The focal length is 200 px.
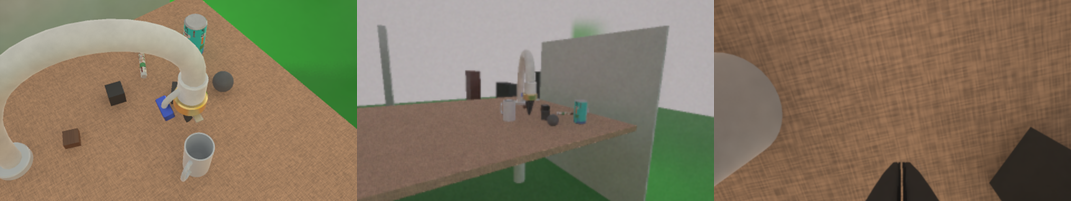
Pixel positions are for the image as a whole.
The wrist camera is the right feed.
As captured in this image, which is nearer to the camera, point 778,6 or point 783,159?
point 778,6

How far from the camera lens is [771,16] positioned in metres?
0.109

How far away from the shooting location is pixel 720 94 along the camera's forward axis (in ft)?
0.282

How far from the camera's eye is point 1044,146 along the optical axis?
0.339 ft

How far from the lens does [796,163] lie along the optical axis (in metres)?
0.131

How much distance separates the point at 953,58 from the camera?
4.35 inches

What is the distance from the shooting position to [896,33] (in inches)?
4.27

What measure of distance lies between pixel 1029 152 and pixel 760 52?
0.165 metres

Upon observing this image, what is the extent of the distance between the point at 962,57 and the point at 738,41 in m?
0.127

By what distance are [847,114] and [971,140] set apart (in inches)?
3.12

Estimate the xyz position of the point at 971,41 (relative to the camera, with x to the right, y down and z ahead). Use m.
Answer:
(0.045, -0.034, 0.108)

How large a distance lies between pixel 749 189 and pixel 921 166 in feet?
0.383

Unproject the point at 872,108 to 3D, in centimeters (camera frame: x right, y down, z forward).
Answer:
(-1.2, 0.5, 12.0)

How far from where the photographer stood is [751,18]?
110mm

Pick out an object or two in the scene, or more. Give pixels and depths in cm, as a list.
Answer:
- cube (1050, 179): 9.2 cm

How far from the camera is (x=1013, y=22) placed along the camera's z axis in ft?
0.342
